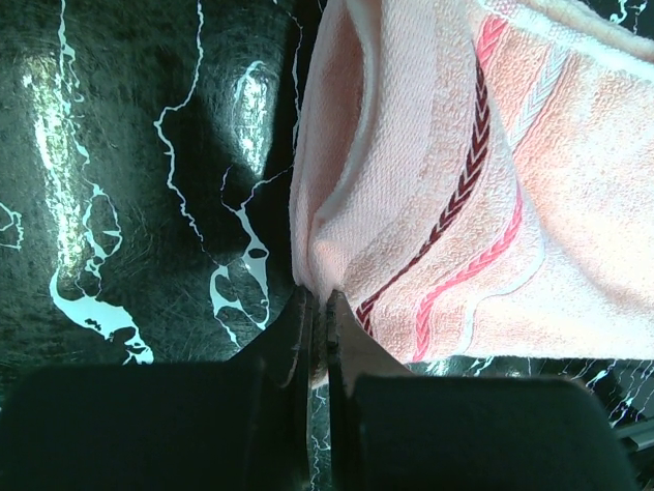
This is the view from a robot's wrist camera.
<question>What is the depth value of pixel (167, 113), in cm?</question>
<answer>13.0 cm</answer>
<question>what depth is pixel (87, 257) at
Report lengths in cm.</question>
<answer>14.1 cm</answer>
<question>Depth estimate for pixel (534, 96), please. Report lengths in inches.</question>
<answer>6.7 in</answer>
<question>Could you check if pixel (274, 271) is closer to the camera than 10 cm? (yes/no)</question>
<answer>no</answer>
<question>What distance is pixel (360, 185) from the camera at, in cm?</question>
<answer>12.2 cm</answer>
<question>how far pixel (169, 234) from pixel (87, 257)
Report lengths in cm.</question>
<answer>2.8 cm</answer>
